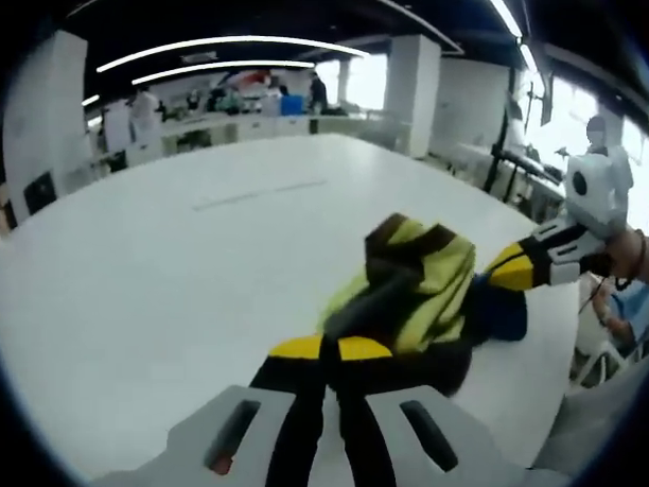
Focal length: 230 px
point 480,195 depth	532 mm
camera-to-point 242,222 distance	333 mm
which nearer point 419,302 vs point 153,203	point 419,302
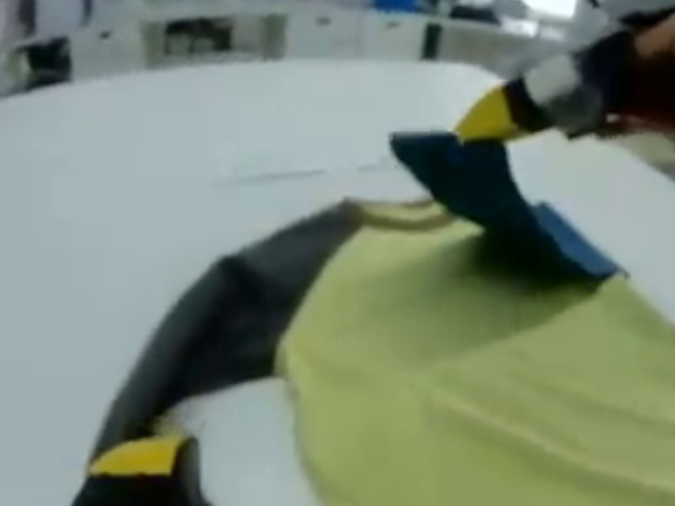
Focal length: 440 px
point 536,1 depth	4817 mm
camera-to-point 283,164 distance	543 mm
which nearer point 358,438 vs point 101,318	point 358,438
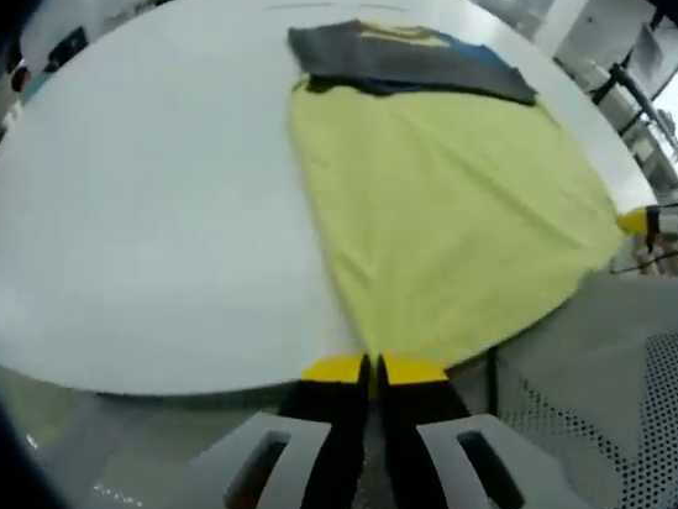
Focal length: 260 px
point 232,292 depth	137 mm
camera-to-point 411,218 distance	157 mm
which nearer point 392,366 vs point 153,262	point 392,366
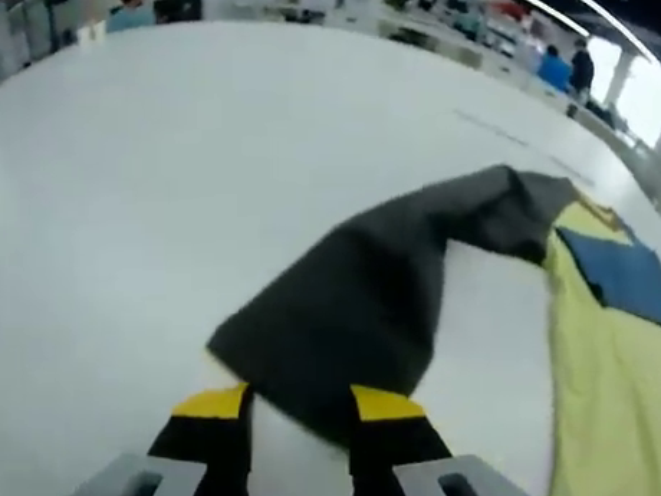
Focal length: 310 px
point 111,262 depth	148 mm
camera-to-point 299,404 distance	114 mm
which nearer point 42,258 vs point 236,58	point 42,258
